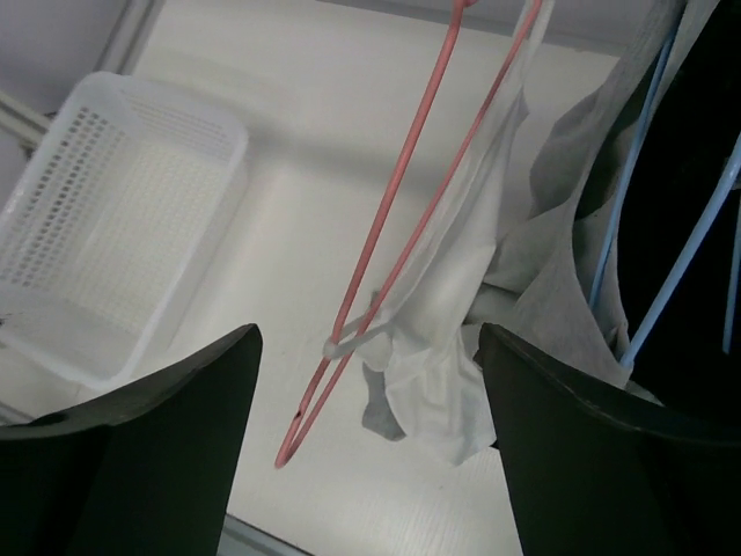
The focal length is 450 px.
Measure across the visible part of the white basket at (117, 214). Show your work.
Real size ≈ 35.9 cm
Opposite edges: (43, 365), (177, 91)
Apparent size = sqrt((177 - 43)^2 + (365 - 91)^2) = 305 px
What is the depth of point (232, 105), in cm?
66.3
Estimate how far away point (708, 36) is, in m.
0.26
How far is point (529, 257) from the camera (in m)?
0.38
